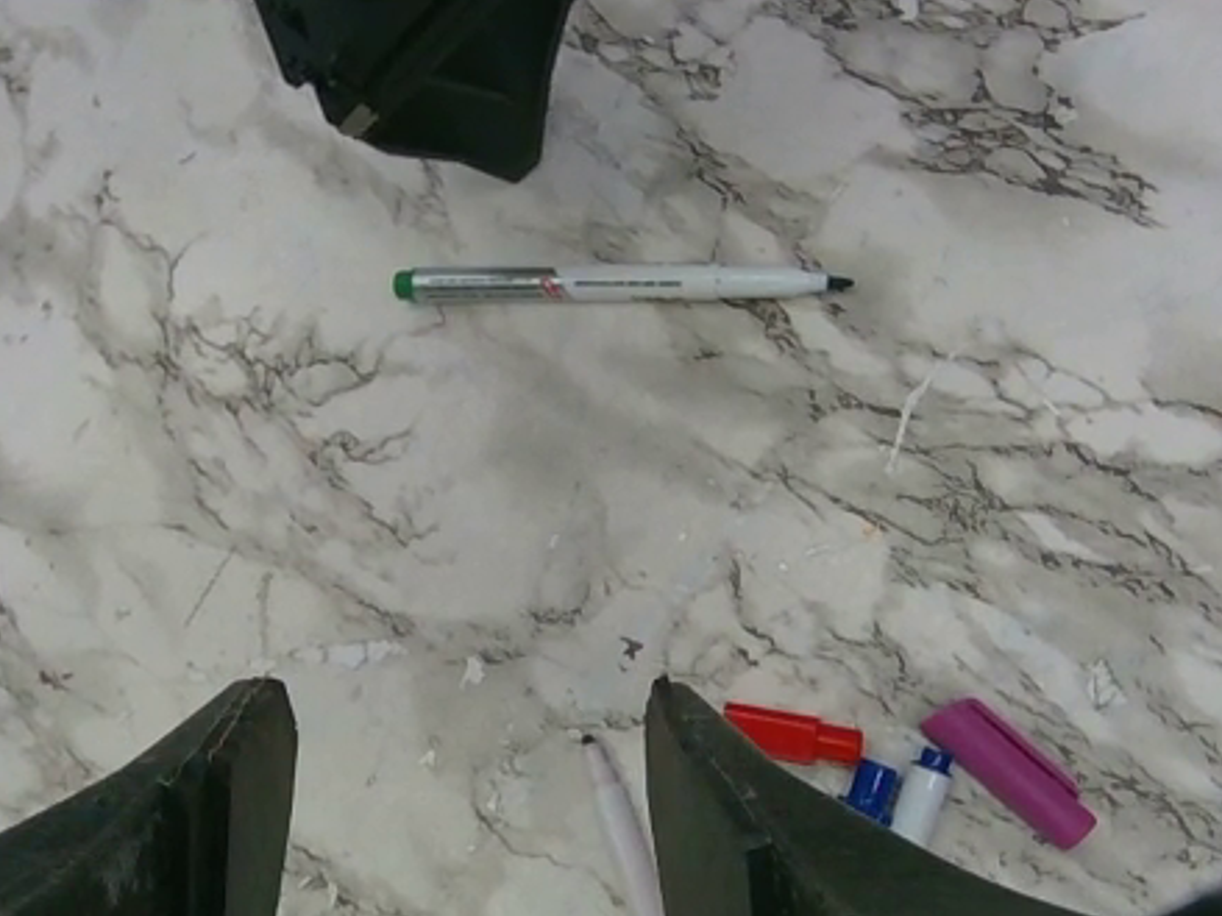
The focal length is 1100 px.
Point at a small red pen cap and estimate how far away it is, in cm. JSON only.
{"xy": [797, 739], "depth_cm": 26.6}
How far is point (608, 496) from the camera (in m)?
0.31
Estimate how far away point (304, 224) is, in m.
0.36
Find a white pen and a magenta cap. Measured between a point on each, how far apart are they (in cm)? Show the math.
White pen: at (686, 282), depth ≈ 30.2 cm
Magenta cap: at (989, 747), depth ≈ 25.4 cm
Difference across the image ≈ 13.6 cm
Depth difference = 30.2 − 25.4 = 4.8 cm
Distance = √(difference across the image² + depth difference²) = √(13.6² + 4.8²) = 14.4 cm
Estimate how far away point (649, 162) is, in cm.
32.2
